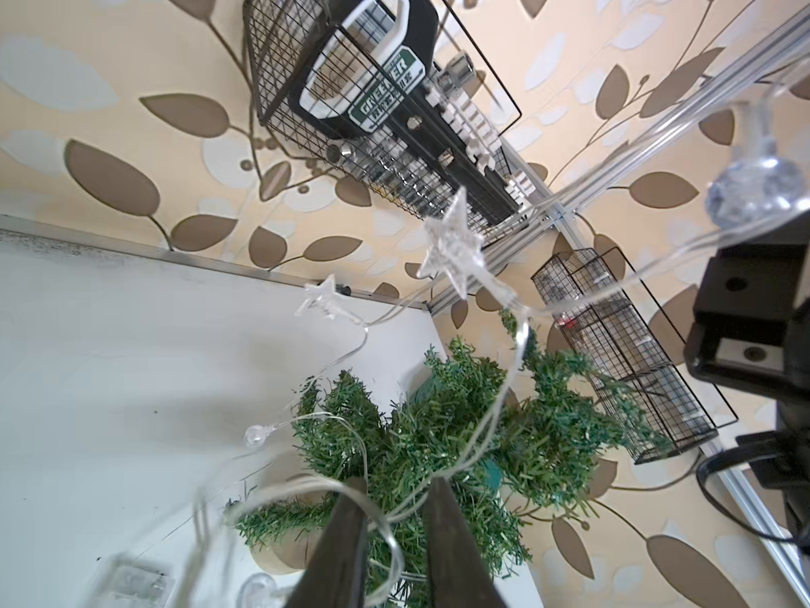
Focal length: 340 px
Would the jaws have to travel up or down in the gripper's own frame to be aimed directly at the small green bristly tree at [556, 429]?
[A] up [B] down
[B]
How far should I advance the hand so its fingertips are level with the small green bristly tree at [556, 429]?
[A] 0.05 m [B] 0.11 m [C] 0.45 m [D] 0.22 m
[B]
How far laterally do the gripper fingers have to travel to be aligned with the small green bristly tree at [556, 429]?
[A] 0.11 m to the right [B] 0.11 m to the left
[A]
